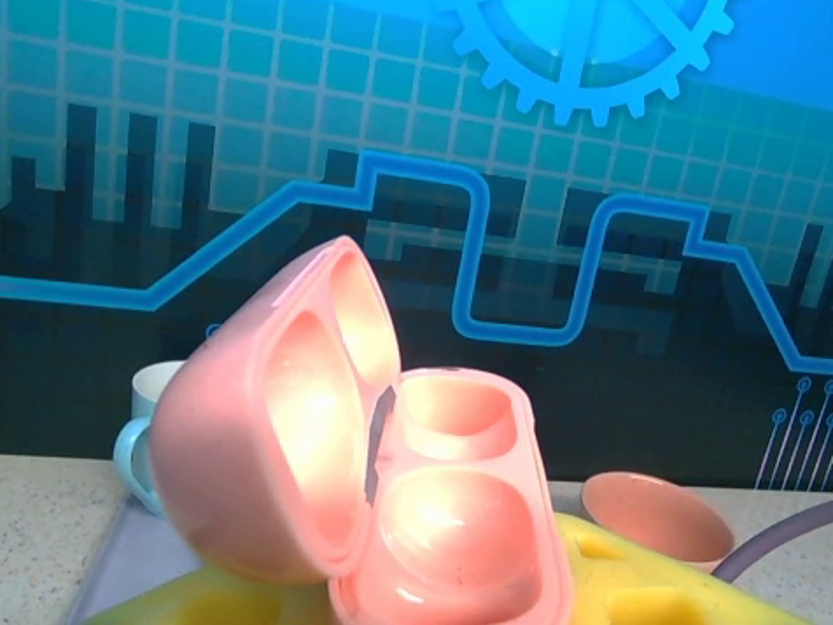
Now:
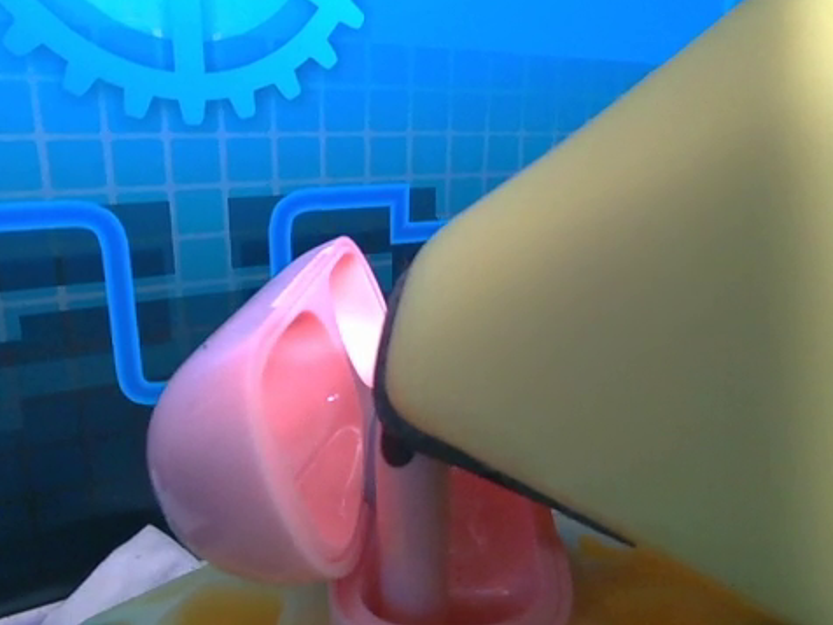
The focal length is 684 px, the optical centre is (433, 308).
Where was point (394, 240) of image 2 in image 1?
[686, 252]
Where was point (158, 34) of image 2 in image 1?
[554, 53]
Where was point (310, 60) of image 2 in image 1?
[658, 90]
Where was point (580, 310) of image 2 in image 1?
out of view
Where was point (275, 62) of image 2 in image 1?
[631, 87]
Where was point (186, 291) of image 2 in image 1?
[518, 254]
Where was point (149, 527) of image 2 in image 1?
hidden
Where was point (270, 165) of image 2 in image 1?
[606, 168]
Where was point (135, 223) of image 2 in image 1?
[499, 192]
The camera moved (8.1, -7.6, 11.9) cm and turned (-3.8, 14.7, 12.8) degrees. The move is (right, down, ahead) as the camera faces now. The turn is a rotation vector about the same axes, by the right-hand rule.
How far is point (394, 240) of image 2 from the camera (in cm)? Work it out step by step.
Match in image 1: (686, 252)
Lens distortion: small
With the camera's turn undone = (686, 252) rotated by (3.8, -14.7, -12.8) degrees = (480, 177)
Shift in x = 480 − 394 = 86 px
Pixels from centre = 480 − 433 = 47 px
Depth = (focal length × move right − pixels from centre × move ahead) / shift = (684 × 8.1 − 47 × 11.9) / 86 = (5540.4 − 559.3) / 86 = 4981.1 / 86 = 57.9 cm
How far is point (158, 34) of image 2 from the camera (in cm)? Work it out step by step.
Match in image 1: (554, 53)
Lens distortion: small
With the camera's turn undone = (554, 53) rotated by (3.8, -14.7, -12.8) degrees = (313, -1)
Shift in x = 313 − 158 = 155 px
Pixels from centre = 313 − 433 = -120 px
Depth = (focal length × move right − pixels from centre × move ahead) / shift = (684 × 8.1 − (-120) × 11.9) / 155 = (5540.4 − (-1428)) / 155 = 6968.4 / 155 = 45.0 cm
